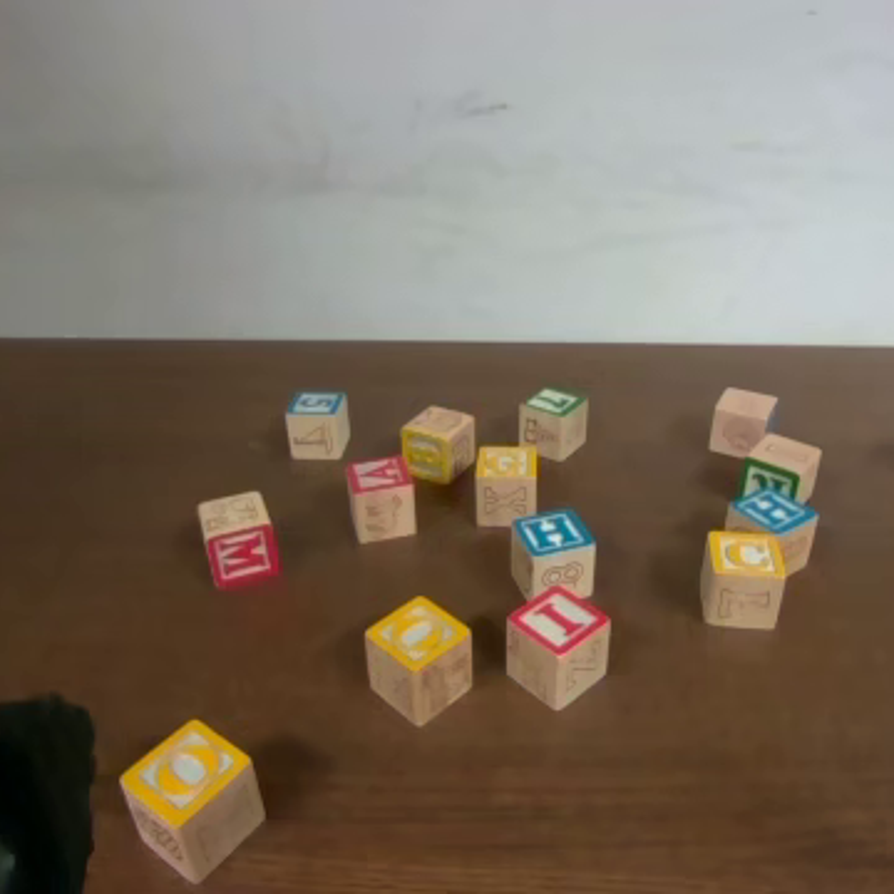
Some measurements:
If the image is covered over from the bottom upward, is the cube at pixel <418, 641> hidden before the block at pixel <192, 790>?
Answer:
No.
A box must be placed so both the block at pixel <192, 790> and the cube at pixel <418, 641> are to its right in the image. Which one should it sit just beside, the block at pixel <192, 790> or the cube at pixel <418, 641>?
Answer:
The block.
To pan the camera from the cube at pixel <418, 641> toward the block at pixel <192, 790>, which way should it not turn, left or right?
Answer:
Right.
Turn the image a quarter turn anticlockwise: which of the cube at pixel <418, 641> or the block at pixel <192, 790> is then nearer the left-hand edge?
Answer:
The cube.
